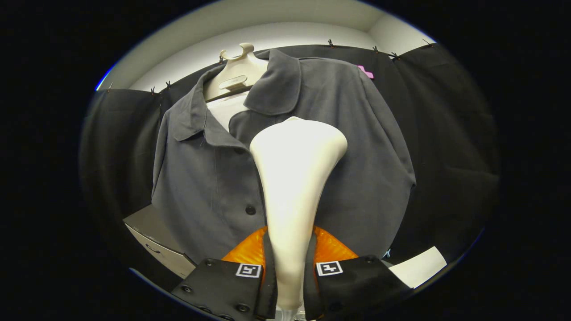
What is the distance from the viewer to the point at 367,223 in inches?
6.65

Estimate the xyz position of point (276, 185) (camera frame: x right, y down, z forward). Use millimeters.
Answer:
(-10, 17, 116)

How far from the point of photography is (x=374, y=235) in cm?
16.4

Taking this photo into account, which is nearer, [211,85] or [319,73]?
[319,73]

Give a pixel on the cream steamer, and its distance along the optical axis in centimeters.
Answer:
[294,178], 11.3 centimeters

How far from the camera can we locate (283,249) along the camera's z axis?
92 millimetres

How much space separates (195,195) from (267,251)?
193 mm

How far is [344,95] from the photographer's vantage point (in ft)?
0.562

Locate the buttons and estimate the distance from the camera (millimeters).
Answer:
(251, 209), 199 millimeters

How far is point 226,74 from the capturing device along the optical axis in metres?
0.201

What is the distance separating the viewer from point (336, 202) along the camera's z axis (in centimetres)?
17.9

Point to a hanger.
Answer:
(236, 71)

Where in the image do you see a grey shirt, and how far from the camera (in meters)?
(357,169), 0.175 meters

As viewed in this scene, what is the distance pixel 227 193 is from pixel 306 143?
5.87 inches

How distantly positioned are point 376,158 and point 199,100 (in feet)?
0.957

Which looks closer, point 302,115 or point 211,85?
point 302,115

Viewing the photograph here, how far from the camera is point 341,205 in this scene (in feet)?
0.581

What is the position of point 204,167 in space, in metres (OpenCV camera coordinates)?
(-0.133, 0.002, 0.203)

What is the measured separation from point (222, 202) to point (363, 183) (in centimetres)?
20.7

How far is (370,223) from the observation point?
168mm

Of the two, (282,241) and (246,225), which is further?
(246,225)
